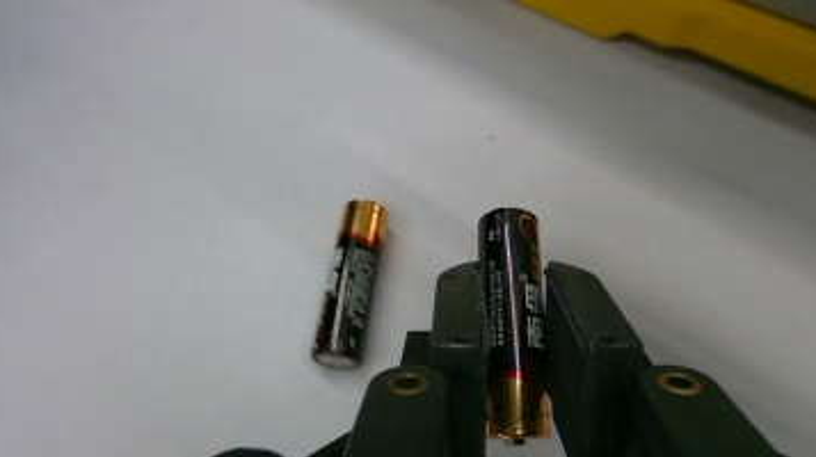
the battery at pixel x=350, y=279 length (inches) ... 2.0
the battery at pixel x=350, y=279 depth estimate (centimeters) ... 13.5
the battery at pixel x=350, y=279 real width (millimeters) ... 13
